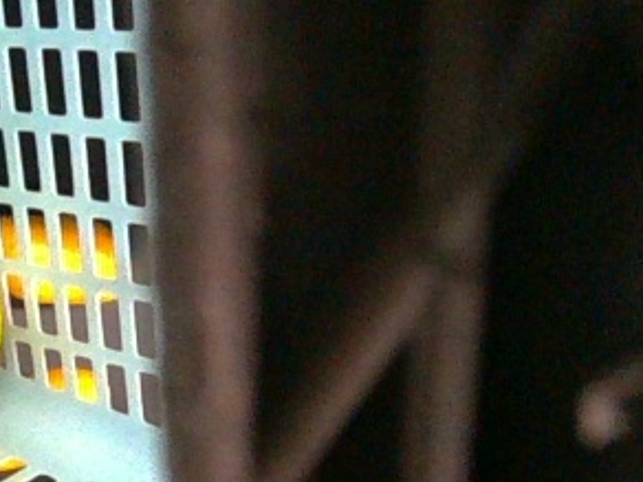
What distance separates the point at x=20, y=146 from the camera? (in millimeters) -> approximately 300 millimeters
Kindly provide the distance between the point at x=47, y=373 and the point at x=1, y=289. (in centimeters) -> approximately 3.6 centimeters
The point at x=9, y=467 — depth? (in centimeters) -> approximately 31.4 centimeters
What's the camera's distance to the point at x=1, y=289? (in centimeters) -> approximately 32.5 centimeters
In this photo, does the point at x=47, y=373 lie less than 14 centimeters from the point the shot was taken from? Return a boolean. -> false
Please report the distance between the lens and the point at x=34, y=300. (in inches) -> approximately 12.5 inches
